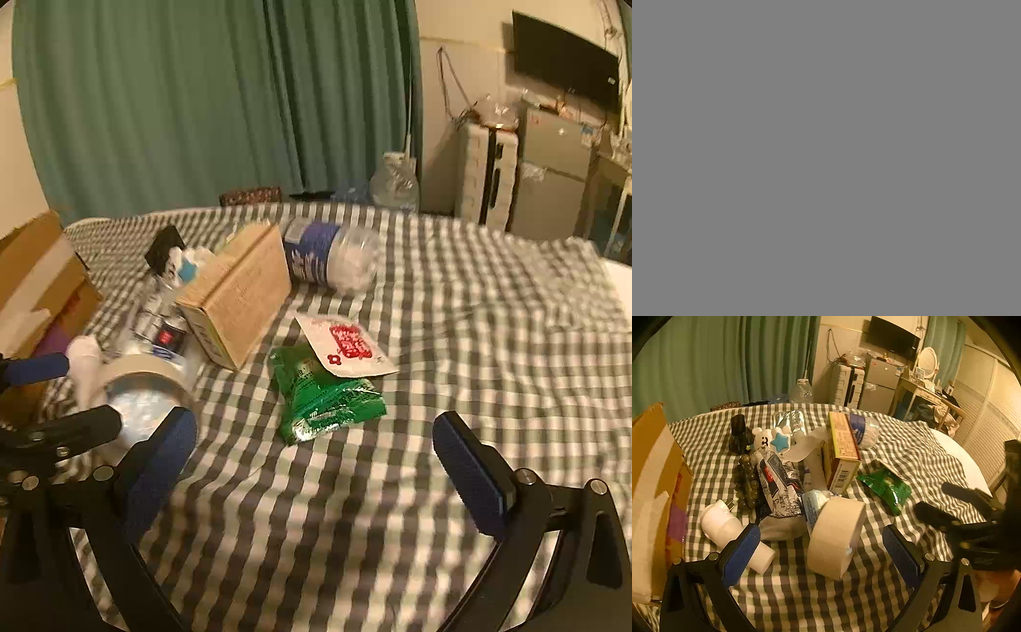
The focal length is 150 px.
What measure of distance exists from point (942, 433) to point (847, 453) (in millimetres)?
562

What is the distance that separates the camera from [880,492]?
202 mm

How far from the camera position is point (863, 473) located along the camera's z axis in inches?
9.23

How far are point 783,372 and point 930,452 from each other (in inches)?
72.31

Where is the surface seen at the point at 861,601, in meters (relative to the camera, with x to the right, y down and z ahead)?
(0.044, 0.131, 0.123)

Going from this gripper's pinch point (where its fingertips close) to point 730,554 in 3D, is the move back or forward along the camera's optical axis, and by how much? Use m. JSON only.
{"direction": "back", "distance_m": 0.067}

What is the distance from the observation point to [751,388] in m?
1.468

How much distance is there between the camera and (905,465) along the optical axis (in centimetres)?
25.6

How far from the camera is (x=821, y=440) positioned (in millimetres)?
248

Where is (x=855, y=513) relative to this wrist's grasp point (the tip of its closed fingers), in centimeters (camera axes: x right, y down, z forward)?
(2.6, -1.1, -2.0)

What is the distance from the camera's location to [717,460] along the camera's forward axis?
8.41 inches

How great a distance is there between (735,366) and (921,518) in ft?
6.582

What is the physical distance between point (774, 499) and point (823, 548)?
0.069 meters

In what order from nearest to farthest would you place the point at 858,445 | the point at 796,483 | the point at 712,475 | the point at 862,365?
the point at 796,483, the point at 712,475, the point at 858,445, the point at 862,365

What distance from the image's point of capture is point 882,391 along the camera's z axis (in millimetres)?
1292

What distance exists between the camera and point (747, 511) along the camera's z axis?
17.4 cm

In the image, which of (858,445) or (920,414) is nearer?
(858,445)

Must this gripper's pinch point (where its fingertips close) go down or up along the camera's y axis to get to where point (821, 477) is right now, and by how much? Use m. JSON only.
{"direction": "up", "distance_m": 0.041}

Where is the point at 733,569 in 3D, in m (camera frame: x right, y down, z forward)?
(-0.048, 0.047, 0.062)

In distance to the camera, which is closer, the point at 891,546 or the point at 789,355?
the point at 891,546

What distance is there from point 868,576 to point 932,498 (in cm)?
19.2

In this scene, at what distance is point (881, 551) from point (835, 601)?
0.079 m

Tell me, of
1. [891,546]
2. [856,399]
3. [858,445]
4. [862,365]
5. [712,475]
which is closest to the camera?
[891,546]

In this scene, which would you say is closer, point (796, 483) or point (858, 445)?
point (796, 483)

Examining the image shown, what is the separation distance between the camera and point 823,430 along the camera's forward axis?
0.287 metres

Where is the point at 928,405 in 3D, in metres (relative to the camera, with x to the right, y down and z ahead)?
(1.233, -0.884, 1.220)

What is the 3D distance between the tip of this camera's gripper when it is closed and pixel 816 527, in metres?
0.024
